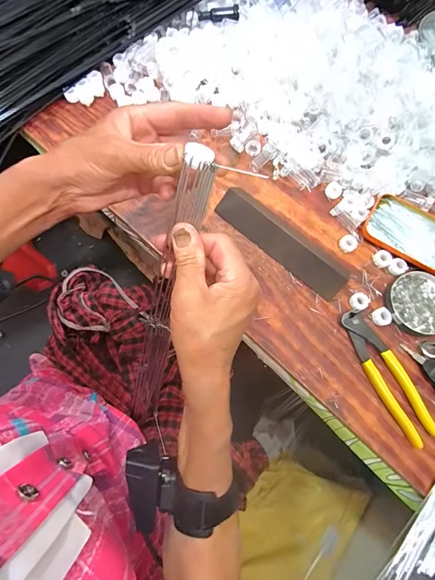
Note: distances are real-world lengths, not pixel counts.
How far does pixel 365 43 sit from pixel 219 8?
0.797 ft

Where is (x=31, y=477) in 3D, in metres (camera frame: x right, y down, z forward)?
(-0.131, 0.132, 0.230)

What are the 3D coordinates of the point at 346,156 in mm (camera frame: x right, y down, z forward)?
(188, -195, 478)

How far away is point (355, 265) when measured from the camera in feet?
1.460

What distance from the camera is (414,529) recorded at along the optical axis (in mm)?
352

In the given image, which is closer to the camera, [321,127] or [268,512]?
[321,127]

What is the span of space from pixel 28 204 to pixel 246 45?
17.44 inches

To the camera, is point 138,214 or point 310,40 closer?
point 138,214

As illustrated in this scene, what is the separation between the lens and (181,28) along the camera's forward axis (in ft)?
1.765

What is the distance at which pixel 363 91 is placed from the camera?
480 millimetres

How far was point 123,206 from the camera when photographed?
0.443m

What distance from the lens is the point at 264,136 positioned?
48.5 cm

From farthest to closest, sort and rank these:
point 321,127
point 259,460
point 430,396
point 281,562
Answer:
point 281,562 > point 259,460 > point 321,127 > point 430,396

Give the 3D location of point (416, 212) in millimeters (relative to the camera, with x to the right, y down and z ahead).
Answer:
(279, -110, 463)

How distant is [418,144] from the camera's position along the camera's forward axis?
470 millimetres

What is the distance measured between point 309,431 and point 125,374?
2.495ft

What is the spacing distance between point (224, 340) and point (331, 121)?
39.5 cm

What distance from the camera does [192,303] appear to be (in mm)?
245

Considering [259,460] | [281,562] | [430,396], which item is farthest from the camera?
[281,562]

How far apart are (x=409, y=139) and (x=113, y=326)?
0.518 meters

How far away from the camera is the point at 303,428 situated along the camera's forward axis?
3.442 ft

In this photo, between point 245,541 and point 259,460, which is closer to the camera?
point 259,460

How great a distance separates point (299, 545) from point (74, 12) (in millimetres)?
1242
